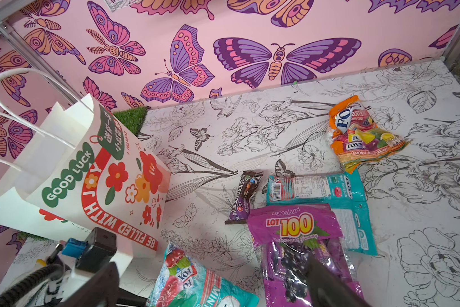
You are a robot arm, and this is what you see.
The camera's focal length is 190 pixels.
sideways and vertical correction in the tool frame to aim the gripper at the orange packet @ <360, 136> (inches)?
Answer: Right 11 in / down 1 in
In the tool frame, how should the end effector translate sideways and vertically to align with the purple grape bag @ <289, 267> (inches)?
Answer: Right 4 in / down 6 in
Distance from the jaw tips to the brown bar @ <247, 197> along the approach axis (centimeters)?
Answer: ~27 cm
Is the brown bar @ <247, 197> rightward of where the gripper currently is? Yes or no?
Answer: Yes
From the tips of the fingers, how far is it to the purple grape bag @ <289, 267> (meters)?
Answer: ~0.23 m
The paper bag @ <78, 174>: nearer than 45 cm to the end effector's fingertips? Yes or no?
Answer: Yes
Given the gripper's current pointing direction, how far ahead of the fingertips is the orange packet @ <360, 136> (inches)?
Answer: ~11 in
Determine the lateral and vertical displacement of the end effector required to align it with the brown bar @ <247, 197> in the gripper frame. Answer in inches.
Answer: Right 3 in / down 6 in
